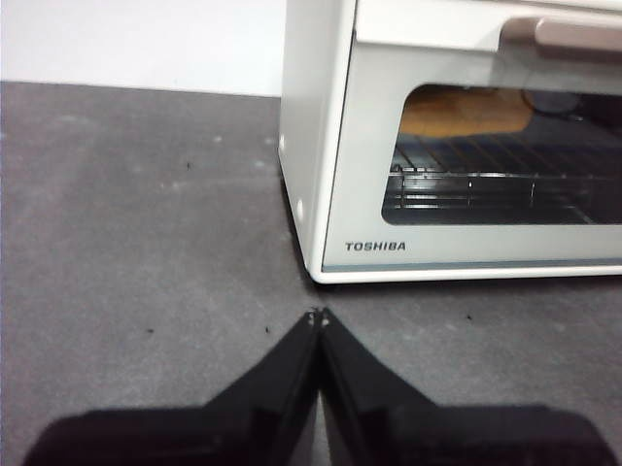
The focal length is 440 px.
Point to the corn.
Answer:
(466, 111)

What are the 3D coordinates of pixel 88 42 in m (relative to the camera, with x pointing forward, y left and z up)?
(0.626, 0.324, 0.271)

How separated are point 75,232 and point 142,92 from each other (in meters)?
0.37

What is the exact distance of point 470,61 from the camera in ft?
0.73

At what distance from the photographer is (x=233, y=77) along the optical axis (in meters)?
0.68

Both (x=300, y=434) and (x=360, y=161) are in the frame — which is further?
(x=360, y=161)

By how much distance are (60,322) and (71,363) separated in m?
0.04

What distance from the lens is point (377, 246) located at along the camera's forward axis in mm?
284

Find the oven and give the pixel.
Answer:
[408,194]

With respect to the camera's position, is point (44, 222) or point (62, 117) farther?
point (62, 117)

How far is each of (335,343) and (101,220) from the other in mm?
323

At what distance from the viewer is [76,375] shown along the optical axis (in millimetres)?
243

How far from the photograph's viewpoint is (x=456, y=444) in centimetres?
5.1

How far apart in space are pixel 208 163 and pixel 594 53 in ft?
1.21

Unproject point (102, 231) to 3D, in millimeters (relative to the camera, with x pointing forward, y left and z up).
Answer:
(354, 172, 2)

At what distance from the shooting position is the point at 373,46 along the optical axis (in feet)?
0.70

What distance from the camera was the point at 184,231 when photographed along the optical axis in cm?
36.6

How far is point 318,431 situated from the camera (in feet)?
0.76

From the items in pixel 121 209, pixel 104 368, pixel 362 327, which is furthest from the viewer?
pixel 121 209
